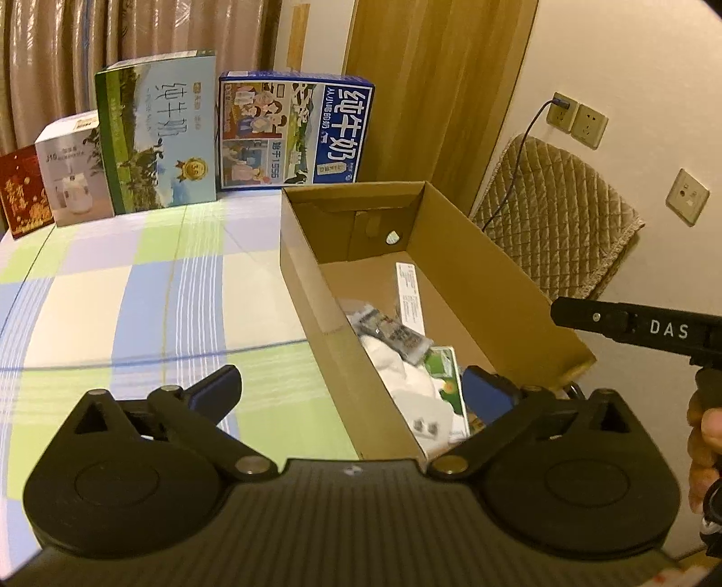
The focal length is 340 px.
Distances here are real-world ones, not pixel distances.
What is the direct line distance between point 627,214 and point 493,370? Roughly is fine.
47cm
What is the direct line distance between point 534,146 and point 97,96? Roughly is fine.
91cm
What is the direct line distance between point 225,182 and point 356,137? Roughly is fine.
26cm
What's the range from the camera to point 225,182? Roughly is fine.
59cm
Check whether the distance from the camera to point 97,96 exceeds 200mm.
yes
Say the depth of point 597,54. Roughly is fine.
48cm
